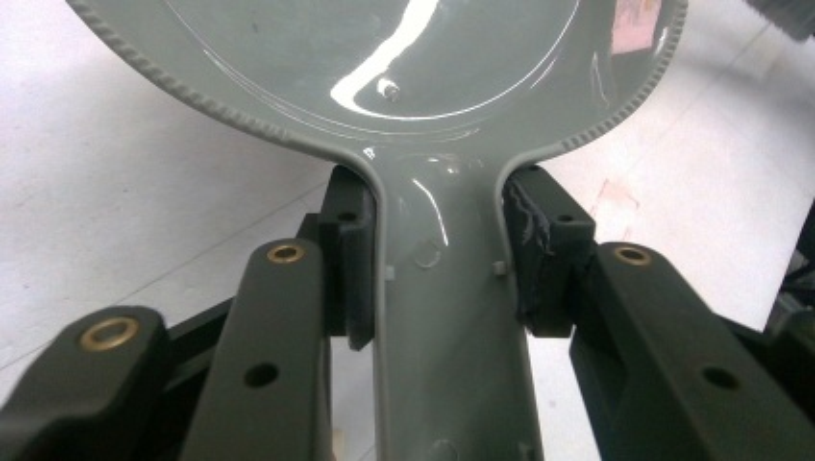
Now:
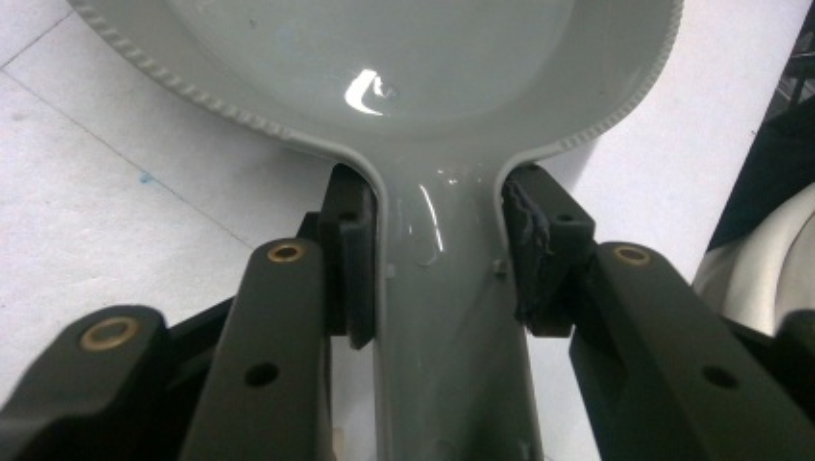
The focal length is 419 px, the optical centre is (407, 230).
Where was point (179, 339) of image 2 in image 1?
on the gripper
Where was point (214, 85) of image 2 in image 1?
moved
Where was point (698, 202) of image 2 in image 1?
hidden
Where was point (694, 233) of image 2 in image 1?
hidden
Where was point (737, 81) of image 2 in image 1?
[743, 293]
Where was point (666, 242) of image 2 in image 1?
hidden
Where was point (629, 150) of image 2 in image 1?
hidden
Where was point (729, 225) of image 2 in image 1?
hidden
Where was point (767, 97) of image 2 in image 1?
[768, 309]
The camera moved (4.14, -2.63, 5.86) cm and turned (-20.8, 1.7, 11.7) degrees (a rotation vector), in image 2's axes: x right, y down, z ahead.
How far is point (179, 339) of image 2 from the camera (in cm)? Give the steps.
In image 1: it moves with the camera, so can't triangulate
Depth by eye ≈ 6.8 cm
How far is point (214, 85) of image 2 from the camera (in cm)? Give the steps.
In image 1: it moved, so can't triangulate
Depth by eye ≈ 8.9 cm
